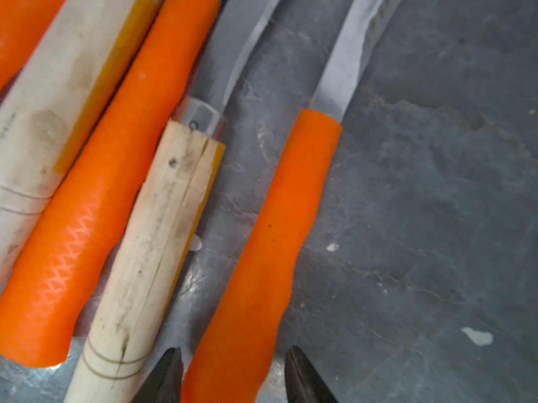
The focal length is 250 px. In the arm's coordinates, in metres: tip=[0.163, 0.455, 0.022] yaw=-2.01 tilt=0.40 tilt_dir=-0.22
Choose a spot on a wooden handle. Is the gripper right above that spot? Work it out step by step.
Wooden handle: pixel (170, 203)
Going straight down, the gripper lands at: (235, 361)
Offset right in the image: about -0.021 m
Offset up in the image: about 0.056 m
Image right, in the arm's axes = (cos(yaw), sin(yaw)) = (cos(-2.01), sin(-2.01)) = (-0.425, -0.905)
Image up, in the arm's axes = (-sin(yaw), cos(yaw)) = (0.905, -0.425)
Move = offset right * image right + offset up * image up = -0.021 * (-0.425, -0.905) + 0.056 * (0.905, -0.425) = (0.060, -0.005) m
New position = tip + move = (0.163, 0.455) + (0.060, -0.005) = (0.223, 0.450) m
Length of the move = sqrt(0.060^2 + (-0.005)^2) = 0.060 m
Lined up (within 0.02 m)? 0.060 >= 0.02, so no
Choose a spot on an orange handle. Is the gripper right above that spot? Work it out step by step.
Orange handle: pixel (79, 228)
Going straight down, the gripper lands at: (235, 361)
Offset right in the image: about -0.056 m
Offset up in the image: about 0.048 m
Image right, in the arm's axes = (cos(yaw), sin(yaw)) = (cos(-2.01), sin(-2.01)) = (-0.425, -0.905)
Image up, in the arm's axes = (-sin(yaw), cos(yaw)) = (0.905, -0.425)
Move = offset right * image right + offset up * image up = -0.056 * (-0.425, -0.905) + 0.048 * (0.905, -0.425) = (0.067, 0.030) m
New position = tip + move = (0.163, 0.455) + (0.067, 0.030) = (0.230, 0.485) m
Length of the move = sqrt(0.067^2 + 0.030^2) = 0.073 m
Lined up (within 0.02 m)? 0.073 >= 0.02, so no
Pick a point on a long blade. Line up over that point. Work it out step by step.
Long blade: pixel (369, 15)
Going straight down, the gripper lands at: (235, 361)
Offset right in the image: about 0.044 m
Offset up in the image: about 0.117 m
Image right, in the arm's axes = (cos(yaw), sin(yaw)) = (cos(-2.01), sin(-2.01)) = (-0.425, -0.905)
Image up, in the arm's axes = (-sin(yaw), cos(yaw)) = (0.905, -0.425)
Move = offset right * image right + offset up * image up = 0.044 * (-0.425, -0.905) + 0.117 * (0.905, -0.425) = (0.087, -0.090) m
New position = tip + move = (0.163, 0.455) + (0.087, -0.090) = (0.250, 0.365) m
Length of the move = sqrt(0.087^2 + (-0.090)^2) = 0.125 m
Lined up already (within 0.02 m)? 0.125 >= 0.02, so no
